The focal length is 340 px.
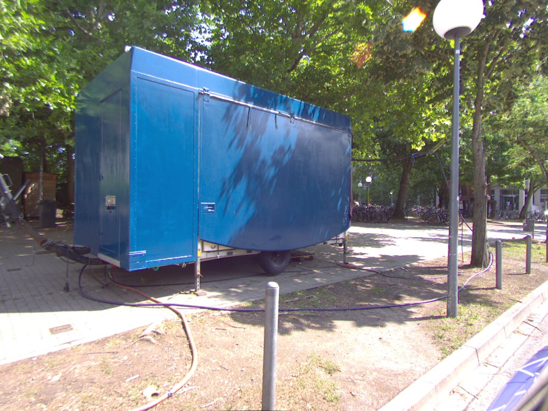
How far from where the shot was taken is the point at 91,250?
4.91 meters

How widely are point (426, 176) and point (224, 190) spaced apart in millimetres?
53165

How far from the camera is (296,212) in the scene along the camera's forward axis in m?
5.93

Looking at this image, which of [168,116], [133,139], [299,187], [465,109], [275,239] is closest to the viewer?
[133,139]

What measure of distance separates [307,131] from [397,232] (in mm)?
10454

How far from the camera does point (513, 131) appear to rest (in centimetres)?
1392

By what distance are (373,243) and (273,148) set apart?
6.58 m

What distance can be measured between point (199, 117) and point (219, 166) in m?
0.70

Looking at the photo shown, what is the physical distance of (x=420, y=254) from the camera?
891 cm

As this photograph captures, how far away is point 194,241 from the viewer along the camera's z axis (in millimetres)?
4528

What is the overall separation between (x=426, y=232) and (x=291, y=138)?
1179 cm

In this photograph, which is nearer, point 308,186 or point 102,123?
point 102,123

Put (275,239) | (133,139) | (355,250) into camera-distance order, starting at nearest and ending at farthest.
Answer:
(133,139) < (275,239) < (355,250)

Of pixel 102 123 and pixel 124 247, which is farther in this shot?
pixel 102 123

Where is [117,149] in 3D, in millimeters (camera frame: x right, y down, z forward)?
(-1961, -678, 4153)

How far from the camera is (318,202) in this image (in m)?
6.36

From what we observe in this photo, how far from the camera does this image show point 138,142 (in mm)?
3958

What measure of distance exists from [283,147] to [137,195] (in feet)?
8.48

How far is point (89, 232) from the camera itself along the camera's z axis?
5.11m

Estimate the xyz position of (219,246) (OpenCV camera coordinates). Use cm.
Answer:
(-78, 56, 484)

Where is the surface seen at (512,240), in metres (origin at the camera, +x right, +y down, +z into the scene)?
(9.11, 1.29, 13.56)

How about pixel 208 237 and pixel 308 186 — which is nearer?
pixel 208 237

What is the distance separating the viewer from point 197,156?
4517mm
